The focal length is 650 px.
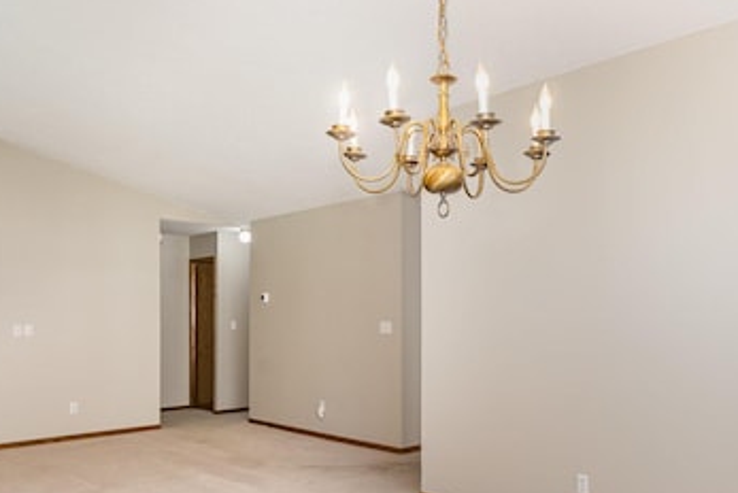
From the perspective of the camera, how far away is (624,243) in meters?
3.37

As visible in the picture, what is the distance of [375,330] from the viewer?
627cm

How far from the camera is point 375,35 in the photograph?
12.2 feet

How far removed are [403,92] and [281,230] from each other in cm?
359

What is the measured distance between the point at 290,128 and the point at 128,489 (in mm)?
2954

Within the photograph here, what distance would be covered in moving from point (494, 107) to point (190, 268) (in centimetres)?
600

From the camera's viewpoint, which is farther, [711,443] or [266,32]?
[266,32]

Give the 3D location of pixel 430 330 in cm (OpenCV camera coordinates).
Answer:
(44, 59, 447)

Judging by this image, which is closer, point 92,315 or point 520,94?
point 520,94

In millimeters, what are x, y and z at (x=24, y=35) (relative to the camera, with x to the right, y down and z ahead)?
(-2134, -1305, 4550)

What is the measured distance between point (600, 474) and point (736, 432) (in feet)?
2.61

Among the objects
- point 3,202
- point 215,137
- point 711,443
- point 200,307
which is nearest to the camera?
point 711,443

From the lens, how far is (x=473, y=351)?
4.16 metres

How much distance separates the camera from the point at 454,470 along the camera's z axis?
424 cm

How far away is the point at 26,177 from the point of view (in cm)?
689

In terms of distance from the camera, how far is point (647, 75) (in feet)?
11.0

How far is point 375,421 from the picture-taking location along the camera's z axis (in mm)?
6207

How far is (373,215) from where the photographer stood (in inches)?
253

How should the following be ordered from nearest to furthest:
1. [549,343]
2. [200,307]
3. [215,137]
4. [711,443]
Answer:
[711,443] → [549,343] → [215,137] → [200,307]

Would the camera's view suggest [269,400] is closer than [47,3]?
No

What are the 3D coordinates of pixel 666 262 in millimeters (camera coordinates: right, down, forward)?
(1516, 81, 3183)

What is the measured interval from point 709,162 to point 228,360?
6877 mm

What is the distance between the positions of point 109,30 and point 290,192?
2676 mm
